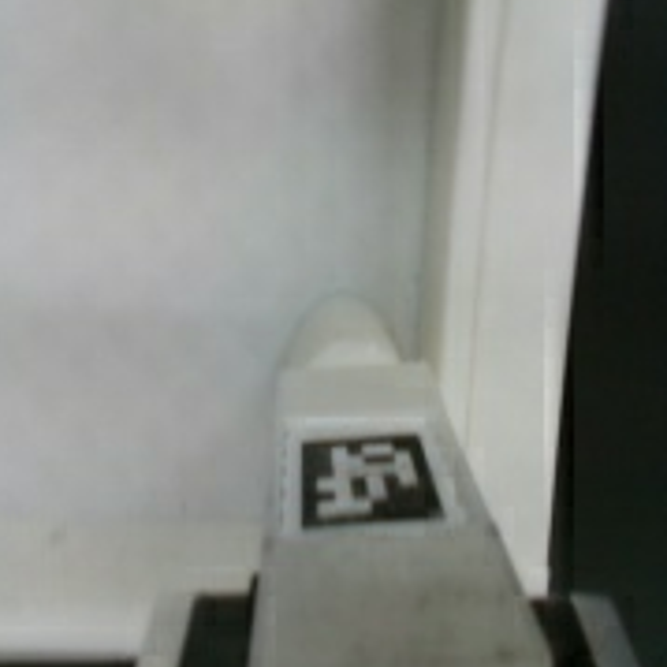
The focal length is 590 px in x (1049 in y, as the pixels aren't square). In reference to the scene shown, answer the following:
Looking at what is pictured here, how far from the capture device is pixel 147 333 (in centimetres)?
15.0

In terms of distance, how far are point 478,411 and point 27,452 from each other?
0.113 m

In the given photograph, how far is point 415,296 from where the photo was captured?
15.3 cm

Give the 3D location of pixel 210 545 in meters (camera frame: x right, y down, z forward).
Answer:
(-0.031, 0.031, 0.151)

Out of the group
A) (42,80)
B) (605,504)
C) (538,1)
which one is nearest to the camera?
(538,1)

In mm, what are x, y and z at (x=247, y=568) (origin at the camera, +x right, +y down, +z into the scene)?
(-21, 33, 146)

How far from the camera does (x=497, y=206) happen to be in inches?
4.86

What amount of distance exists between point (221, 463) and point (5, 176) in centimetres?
6.5

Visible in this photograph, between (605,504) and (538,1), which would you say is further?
(605,504)

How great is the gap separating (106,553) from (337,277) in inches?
2.70

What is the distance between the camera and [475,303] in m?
0.127

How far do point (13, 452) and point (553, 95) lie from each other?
13.8 cm

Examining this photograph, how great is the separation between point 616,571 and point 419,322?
0.073 meters

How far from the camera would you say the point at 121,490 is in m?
0.155

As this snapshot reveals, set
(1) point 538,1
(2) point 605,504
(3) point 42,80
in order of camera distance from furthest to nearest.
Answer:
(2) point 605,504 → (3) point 42,80 → (1) point 538,1

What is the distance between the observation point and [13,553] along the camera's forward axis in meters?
0.144

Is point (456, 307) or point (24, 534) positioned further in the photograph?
point (24, 534)

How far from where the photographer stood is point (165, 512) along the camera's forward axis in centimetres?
15.7

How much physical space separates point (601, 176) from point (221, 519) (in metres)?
0.112

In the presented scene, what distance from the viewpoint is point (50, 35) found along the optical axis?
0.454 feet

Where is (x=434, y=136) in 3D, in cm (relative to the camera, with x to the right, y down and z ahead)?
(2.5, -2.7, 14.4)

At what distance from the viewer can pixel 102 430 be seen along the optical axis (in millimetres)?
153
